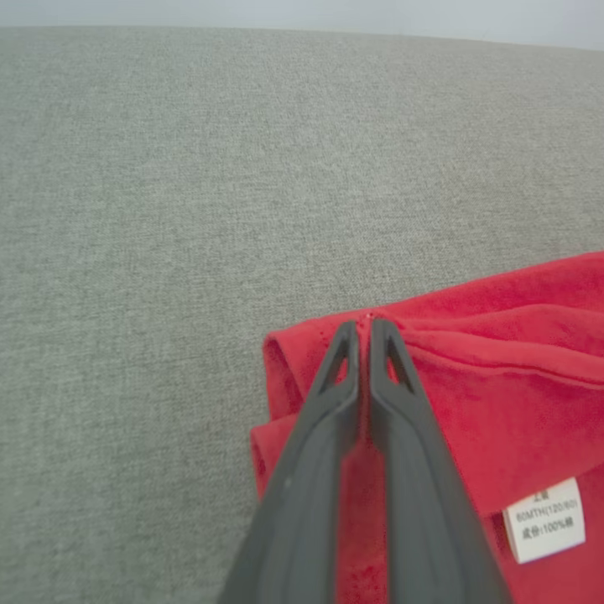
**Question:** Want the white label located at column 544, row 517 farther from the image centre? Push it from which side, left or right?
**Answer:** left

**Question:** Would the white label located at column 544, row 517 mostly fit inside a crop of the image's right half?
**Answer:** yes

